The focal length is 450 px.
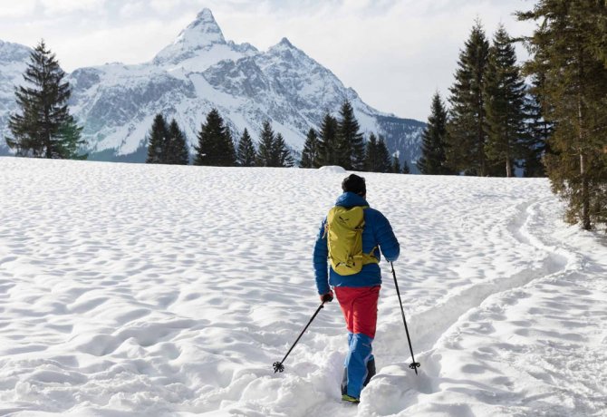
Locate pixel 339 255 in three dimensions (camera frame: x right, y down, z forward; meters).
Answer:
(0.38, 0.50, 4.80)

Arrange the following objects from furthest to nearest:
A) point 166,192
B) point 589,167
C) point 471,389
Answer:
point 166,192 > point 589,167 > point 471,389

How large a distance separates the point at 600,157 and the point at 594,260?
2.45m

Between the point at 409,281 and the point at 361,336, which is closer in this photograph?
the point at 361,336

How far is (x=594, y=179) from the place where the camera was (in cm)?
1211

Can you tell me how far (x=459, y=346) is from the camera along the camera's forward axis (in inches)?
222

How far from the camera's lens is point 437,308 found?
737 centimetres

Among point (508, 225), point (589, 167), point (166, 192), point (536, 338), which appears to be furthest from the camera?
point (166, 192)

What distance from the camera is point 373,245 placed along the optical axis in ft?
15.6

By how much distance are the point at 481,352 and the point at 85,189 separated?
60.5ft

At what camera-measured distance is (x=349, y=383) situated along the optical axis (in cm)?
459

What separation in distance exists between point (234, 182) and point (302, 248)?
13.1 meters

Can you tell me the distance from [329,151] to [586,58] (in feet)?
142

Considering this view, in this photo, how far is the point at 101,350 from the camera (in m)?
5.34

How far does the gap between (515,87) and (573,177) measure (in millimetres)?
27904

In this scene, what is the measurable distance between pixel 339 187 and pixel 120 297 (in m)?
16.4

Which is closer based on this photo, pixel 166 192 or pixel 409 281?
pixel 409 281

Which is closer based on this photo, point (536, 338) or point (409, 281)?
point (536, 338)

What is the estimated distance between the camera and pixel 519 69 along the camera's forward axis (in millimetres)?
13305

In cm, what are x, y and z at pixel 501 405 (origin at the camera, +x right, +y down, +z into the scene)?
(181, 180, 412)

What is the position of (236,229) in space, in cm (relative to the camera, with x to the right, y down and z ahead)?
(-197, 62, 1310)

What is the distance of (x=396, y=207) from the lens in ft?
57.8

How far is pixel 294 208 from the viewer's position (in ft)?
55.1
